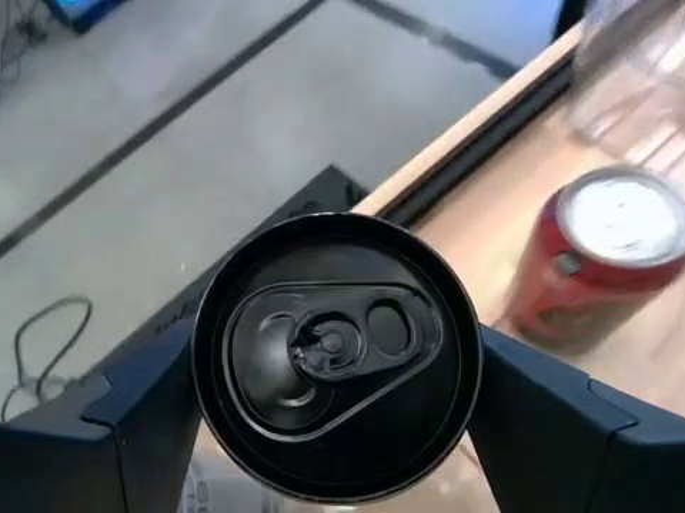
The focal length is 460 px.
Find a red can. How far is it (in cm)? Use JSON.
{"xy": [612, 247], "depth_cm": 20.4}
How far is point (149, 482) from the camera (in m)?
0.071
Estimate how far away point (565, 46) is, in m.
0.406
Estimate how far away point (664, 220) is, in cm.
20.5
